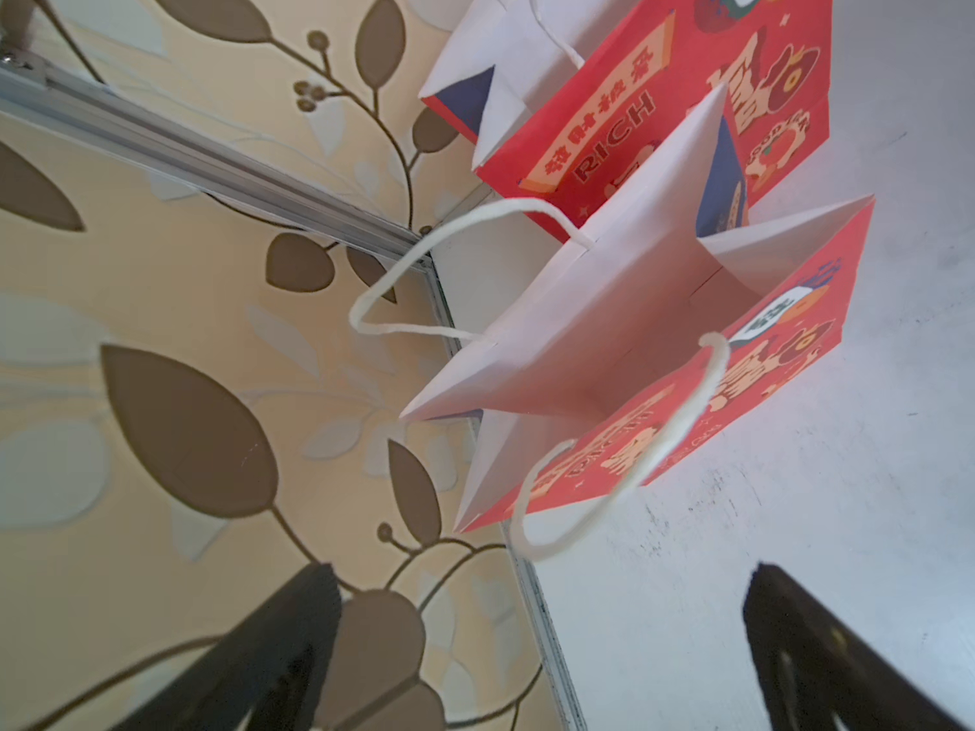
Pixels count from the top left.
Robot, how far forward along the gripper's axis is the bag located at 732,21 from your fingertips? 21.9 cm
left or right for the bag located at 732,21 right
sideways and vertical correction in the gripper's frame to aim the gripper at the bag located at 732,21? right by 10.2 cm / up by 12.7 cm
